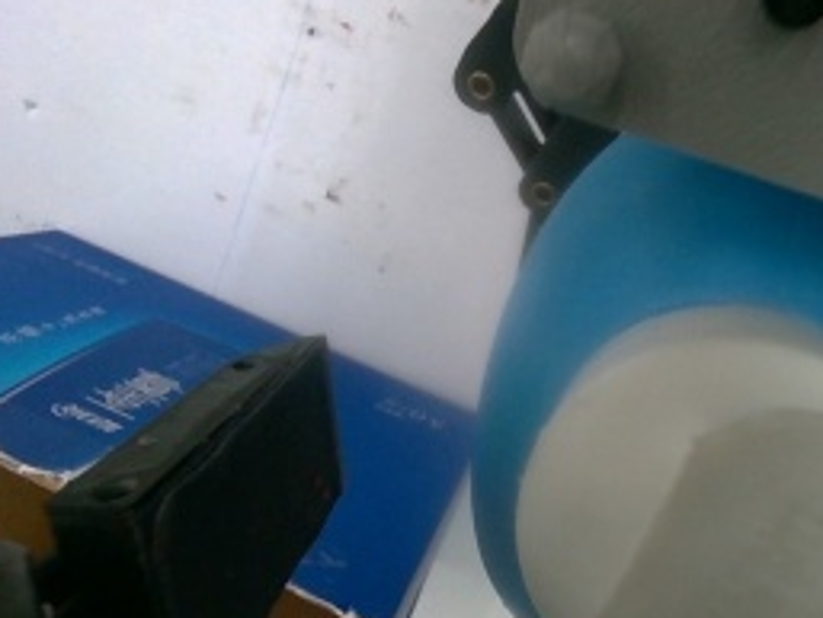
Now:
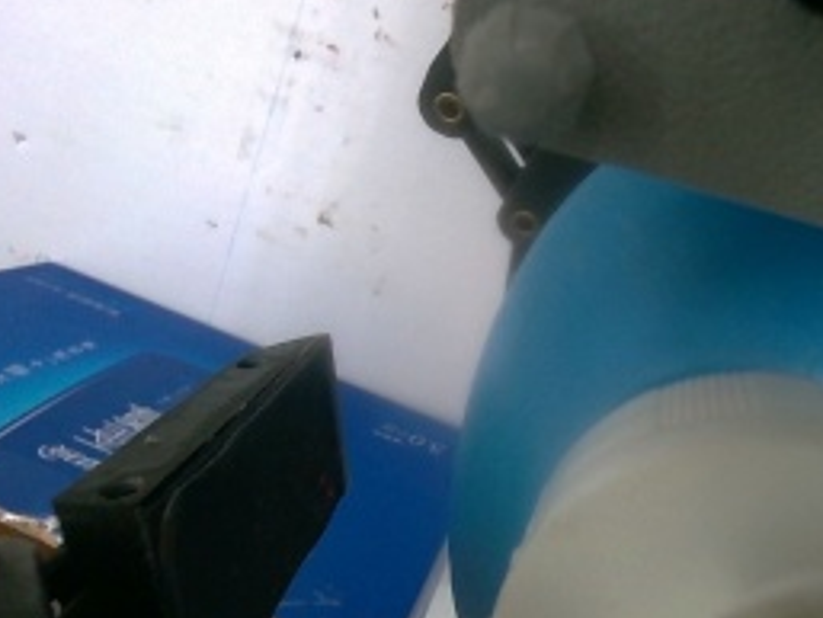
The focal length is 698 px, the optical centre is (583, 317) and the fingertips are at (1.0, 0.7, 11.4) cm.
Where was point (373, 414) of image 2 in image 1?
[374, 390]
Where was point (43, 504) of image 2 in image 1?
[57, 460]
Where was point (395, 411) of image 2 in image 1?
[396, 387]
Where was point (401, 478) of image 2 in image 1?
[404, 448]
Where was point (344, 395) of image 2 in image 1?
[342, 376]
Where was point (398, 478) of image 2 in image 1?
[401, 448]
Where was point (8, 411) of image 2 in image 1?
[21, 370]
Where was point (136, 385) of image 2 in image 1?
[145, 351]
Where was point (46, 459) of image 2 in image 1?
[59, 417]
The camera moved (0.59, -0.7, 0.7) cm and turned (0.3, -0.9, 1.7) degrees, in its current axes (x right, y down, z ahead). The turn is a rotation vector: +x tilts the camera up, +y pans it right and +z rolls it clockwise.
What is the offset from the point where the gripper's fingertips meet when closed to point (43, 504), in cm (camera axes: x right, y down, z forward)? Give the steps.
In image 1: (57, 460)
Lens distortion: small
Corrected for the turn = (57, 460) rotated by (-0.3, 0.9, -1.7) degrees = (78, 477)
Disparity in x = 78 - 43 = 35 px
Pixels from centre = 78 - 583 = -505 px
Depth = (focal length · move right - pixels from centre · move ahead) / disparity = (698 · 0.59 - (-505) · 0.7) / 35 = (411.82 - (-353.5)) / 35 = 765.32 / 35 = 21.9 cm
Right of the camera ≈ -17.2 cm
Down from the camera ≈ 5.9 cm
From the fingertips = (right, down, depth) - fingertips = (-17.2, 5.9, 21.9) - (1.0, 0.7, 11.4) = (-18.2, 5.2, 10.5) cm
Between the fingers? no
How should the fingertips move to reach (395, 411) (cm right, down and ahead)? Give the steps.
In image 1: (396, 387)
Lens distortion: small
Corrected for the turn = (396, 387) rotated by (-0.3, 0.9, -1.7) degrees = (410, 396)
Disparity in x = 410 - 395 = 15 px
Pixels from centre = 410 - 583 = -173 px
Depth = (focal length · move right - pixels from centre · move ahead) / disparity = (698 · 0.59 - (-173) · 0.7) / 15 = (411.82 - (-121.1)) / 15 = 532.92 / 15 = 35.5 cm
Right of the camera = (x - centre x) · depth / focal length = (395 - 583) · 35.5 / 698 = -9.6 cm
Down from the camera = (y - centre y) · depth / focal length = (411 - 317) · 35.5 / 698 = 4.8 cm
From the fingertips = (right, down, depth) - fingertips = (-9.6, 4.8, 35.5) - (1.0, 0.7, 11.4) = (-10.6, 4.1, 24.1) cm
Between the fingers? no
